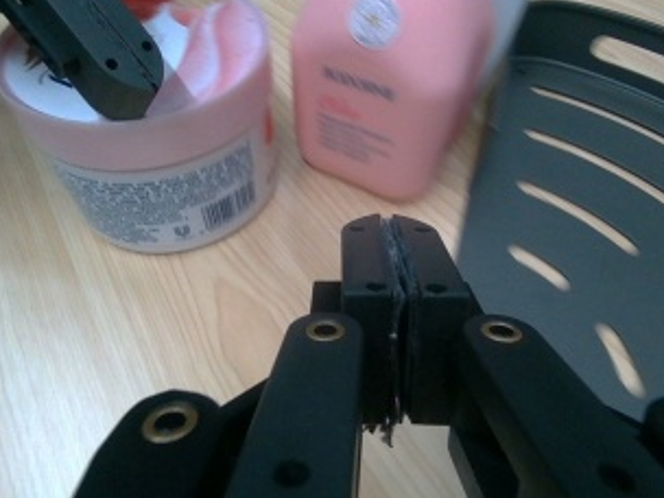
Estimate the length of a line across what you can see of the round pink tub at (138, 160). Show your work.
Actual size ≈ 8.3 cm
Edges: (51, 164), (270, 59)
Size in pixels = √((270 - 51)² + (164 - 59)²) = 243 px
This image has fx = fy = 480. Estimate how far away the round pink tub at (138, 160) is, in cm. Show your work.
Distance from the camera = focal length · actual size / size in pixels = 480 · 8.3 / 243 = 16.4 cm
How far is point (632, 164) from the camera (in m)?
0.239
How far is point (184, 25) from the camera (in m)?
0.177
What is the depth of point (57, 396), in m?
0.161
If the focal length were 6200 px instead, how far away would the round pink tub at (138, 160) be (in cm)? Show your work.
Distance from the camera = focal length · actual size / size in pixels = 6200 · 8.3 / 243 = 211.8 cm
